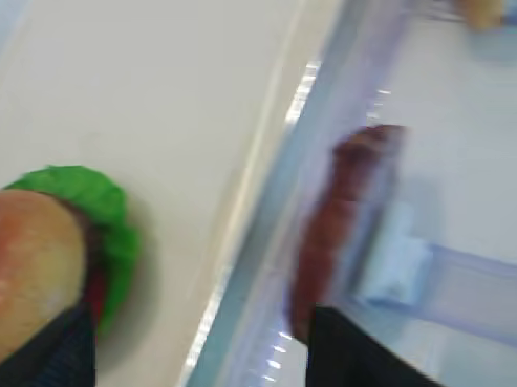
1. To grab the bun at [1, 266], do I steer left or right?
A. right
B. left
B. left
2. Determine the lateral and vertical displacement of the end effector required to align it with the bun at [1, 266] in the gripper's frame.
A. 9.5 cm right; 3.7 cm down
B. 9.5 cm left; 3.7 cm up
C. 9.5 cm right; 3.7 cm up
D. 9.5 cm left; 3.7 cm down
D. 9.5 cm left; 3.7 cm down
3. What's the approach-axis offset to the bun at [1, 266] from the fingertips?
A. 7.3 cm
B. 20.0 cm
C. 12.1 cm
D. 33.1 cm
C. 12.1 cm
